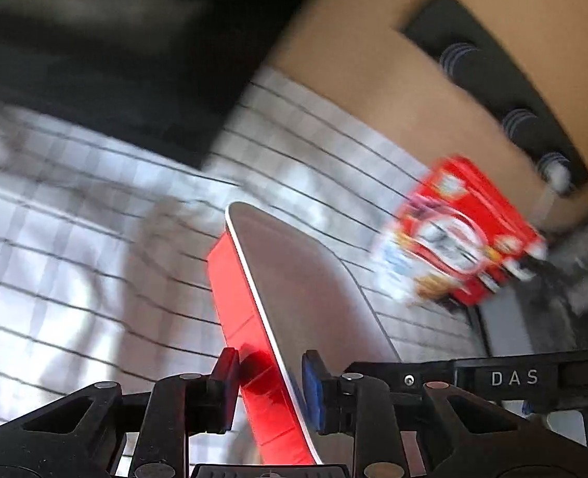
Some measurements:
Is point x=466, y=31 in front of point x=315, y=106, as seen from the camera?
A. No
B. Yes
B.
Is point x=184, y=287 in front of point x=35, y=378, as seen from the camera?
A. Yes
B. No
B.
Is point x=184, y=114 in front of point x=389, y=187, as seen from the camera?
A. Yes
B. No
A.
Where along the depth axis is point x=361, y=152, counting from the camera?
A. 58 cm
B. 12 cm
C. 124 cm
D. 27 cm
A.
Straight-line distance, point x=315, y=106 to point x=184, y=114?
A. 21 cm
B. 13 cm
A.
